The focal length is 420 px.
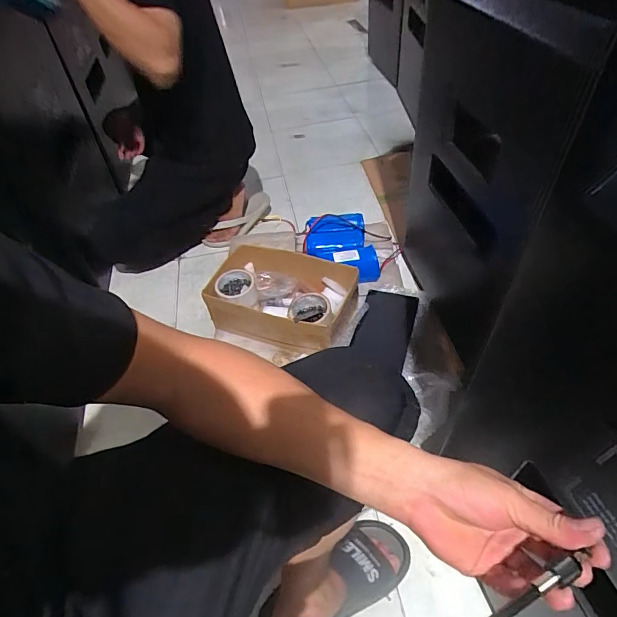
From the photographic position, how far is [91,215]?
1.352m

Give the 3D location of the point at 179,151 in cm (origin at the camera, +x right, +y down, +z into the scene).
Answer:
(-38.2, -46.7, 123.7)

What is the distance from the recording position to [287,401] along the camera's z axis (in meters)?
0.345

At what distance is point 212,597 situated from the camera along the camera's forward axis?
1.111 feet

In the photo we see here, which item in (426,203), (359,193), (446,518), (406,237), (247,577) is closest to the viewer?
(446,518)

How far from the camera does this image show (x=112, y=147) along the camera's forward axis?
1.388 meters

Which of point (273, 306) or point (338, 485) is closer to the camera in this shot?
point (338, 485)

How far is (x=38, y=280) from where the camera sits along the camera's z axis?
10.39 inches

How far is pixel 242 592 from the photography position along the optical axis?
1.140 feet

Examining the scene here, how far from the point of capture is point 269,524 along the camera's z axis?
0.371 metres

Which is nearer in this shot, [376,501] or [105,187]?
[376,501]

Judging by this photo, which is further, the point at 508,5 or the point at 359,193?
the point at 359,193

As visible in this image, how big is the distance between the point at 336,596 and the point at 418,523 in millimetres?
374

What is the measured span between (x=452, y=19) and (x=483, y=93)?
14.2cm

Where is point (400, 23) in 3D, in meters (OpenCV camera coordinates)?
(0.421, -1.310, 1.912)

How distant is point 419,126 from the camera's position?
939 mm

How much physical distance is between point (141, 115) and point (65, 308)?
3.770ft

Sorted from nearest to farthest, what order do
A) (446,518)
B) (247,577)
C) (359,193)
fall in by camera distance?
(446,518)
(247,577)
(359,193)

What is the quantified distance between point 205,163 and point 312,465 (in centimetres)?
110.0

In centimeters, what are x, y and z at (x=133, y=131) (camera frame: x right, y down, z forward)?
(-54.0, -54.6, 128.1)

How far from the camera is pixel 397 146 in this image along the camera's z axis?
165.0cm

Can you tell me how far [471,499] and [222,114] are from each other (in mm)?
1030
